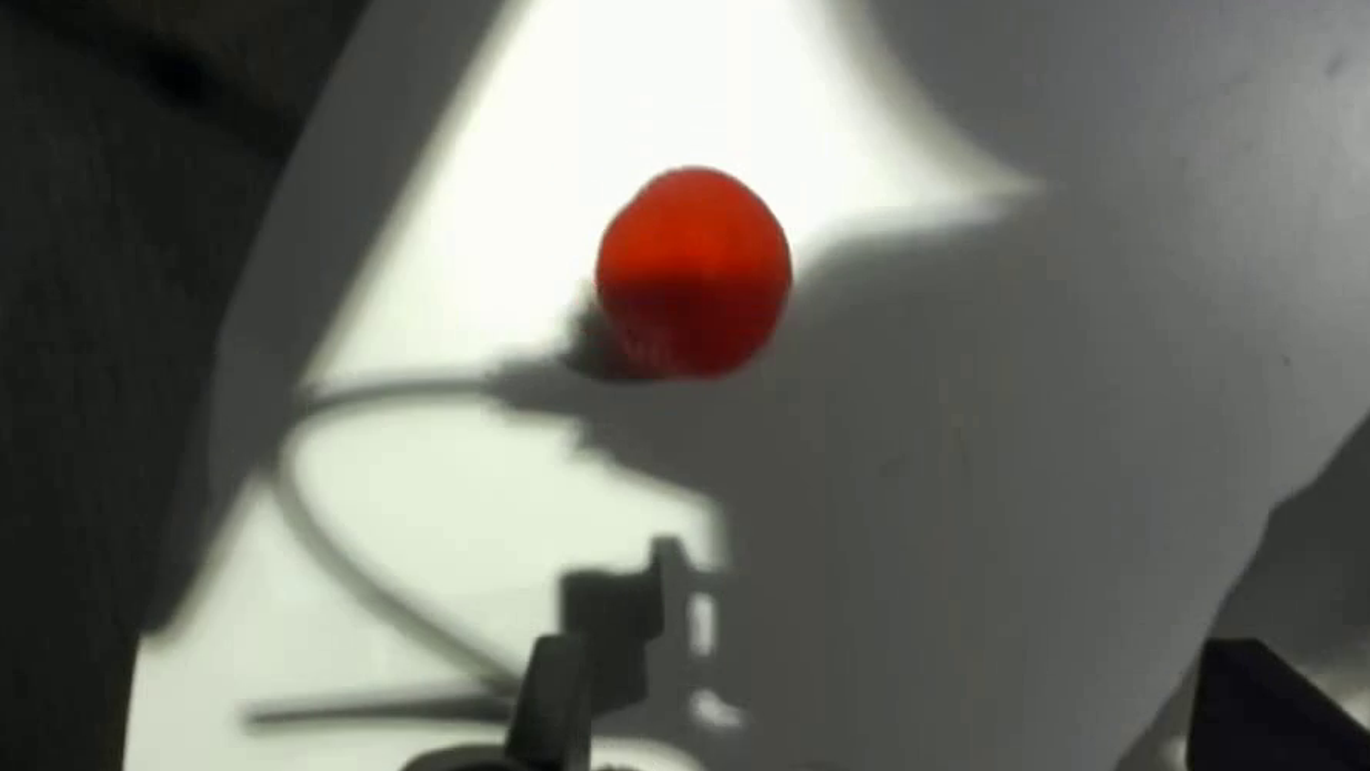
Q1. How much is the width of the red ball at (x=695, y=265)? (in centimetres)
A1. 4.1

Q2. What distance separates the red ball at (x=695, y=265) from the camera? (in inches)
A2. 9.0

